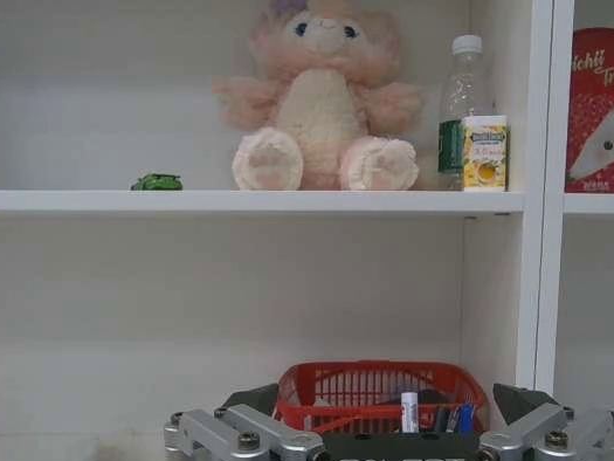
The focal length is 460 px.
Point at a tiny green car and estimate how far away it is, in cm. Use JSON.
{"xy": [158, 183], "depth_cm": 48.7}
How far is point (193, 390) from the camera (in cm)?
69.8
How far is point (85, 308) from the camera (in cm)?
67.9
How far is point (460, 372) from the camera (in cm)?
64.2
